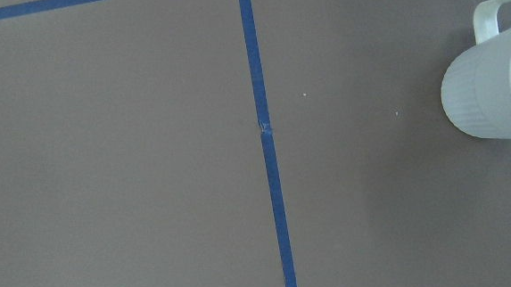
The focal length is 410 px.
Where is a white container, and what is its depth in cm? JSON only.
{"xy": [476, 86], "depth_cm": 29.3}
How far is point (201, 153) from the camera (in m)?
0.358
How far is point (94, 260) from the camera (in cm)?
36.6
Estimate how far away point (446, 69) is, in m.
0.347
